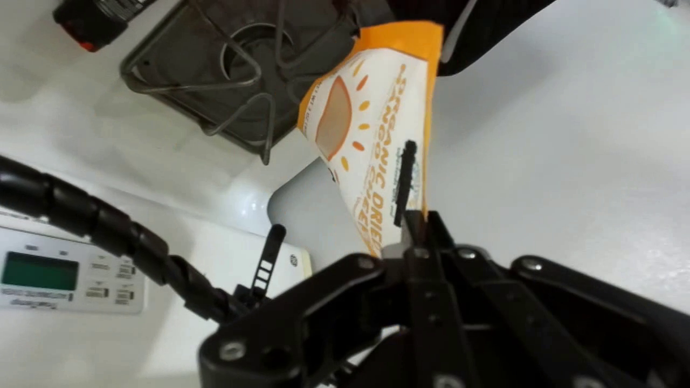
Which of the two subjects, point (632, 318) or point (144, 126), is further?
point (144, 126)

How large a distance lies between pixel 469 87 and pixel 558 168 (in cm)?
16.5

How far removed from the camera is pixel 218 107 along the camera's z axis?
0.454 meters

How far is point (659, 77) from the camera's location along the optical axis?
444 millimetres

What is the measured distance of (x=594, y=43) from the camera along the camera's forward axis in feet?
1.604

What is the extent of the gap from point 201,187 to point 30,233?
0.902ft

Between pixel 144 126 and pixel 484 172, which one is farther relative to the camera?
pixel 484 172

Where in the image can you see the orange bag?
(371, 130)

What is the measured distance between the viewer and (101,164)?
424 mm

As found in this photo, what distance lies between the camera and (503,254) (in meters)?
0.464

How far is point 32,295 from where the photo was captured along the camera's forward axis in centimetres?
25.8

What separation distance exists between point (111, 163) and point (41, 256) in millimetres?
189

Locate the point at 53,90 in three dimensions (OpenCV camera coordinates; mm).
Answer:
(-279, -100, 376)

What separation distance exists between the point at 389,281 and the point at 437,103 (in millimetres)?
483

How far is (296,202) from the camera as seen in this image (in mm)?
621

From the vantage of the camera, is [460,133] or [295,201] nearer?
[460,133]

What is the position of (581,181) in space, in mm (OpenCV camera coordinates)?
(266, -16, 450)

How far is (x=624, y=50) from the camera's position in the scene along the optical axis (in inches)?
18.54
